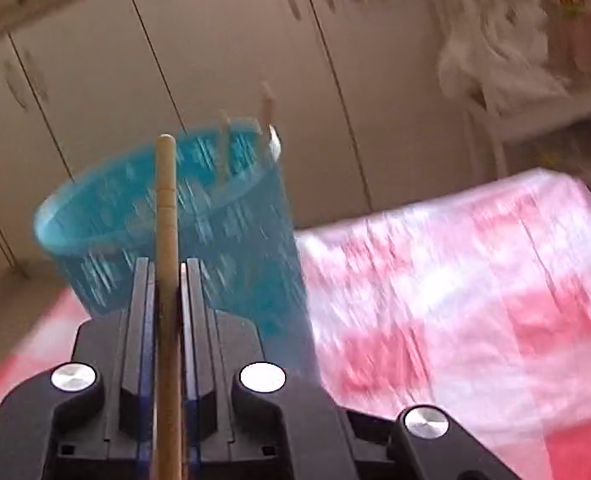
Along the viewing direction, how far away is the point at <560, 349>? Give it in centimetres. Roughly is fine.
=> Approximately 27 centimetres
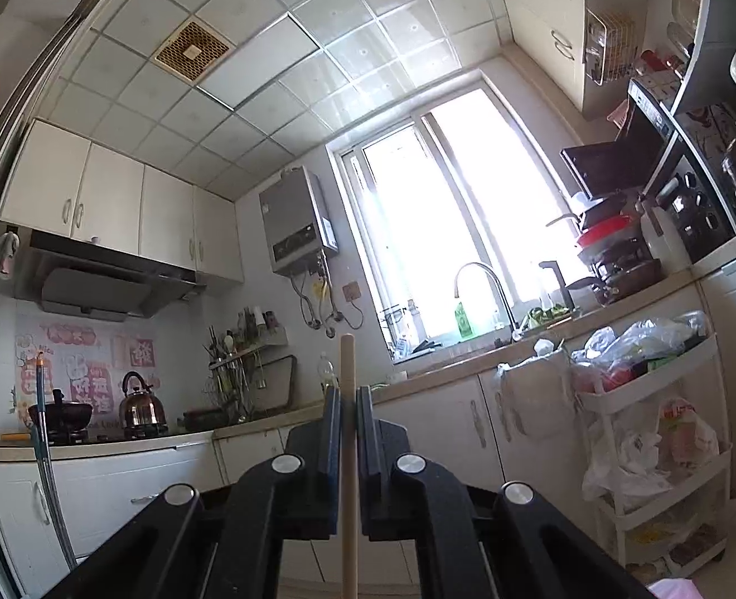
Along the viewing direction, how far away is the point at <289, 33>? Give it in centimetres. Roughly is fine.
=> Approximately 121 centimetres
